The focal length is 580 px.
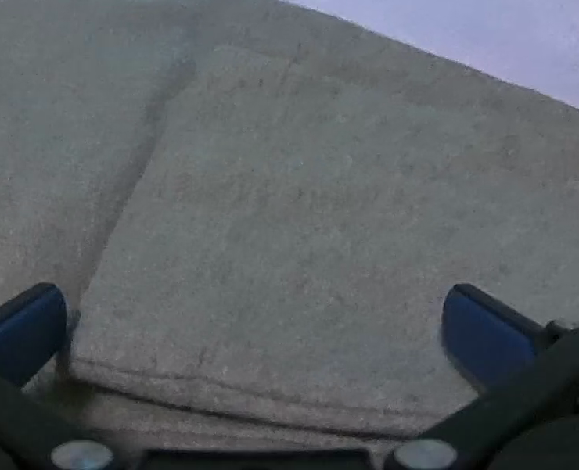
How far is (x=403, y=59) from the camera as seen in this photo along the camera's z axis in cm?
27.2

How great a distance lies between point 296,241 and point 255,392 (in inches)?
2.32

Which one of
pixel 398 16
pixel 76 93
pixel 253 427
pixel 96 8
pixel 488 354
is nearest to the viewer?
pixel 488 354

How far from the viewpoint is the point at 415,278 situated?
184mm

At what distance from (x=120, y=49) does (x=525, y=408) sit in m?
0.234

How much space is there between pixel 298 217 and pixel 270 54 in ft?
0.333

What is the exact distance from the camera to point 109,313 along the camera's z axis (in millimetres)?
157

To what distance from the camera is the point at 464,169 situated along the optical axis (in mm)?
228

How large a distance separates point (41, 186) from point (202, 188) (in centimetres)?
5.7

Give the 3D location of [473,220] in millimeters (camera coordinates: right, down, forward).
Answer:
(68, -4, 208)

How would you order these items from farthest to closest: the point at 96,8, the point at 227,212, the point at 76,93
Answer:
1. the point at 96,8
2. the point at 76,93
3. the point at 227,212

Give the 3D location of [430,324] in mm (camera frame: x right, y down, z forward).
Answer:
(42, 27, 170)

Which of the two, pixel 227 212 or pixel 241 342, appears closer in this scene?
pixel 241 342

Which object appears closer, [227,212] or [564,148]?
[227,212]

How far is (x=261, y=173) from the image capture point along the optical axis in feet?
0.694

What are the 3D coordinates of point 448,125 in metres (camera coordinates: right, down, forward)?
(0.070, -0.047, 0.247)

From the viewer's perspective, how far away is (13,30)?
9.81 inches

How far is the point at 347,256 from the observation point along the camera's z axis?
18.8 centimetres

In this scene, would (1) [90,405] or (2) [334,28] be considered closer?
(1) [90,405]

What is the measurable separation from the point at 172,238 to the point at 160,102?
7.6cm

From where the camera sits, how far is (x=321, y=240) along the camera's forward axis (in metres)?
0.192

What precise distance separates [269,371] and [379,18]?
0.254 m

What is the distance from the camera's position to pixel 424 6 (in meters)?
0.354
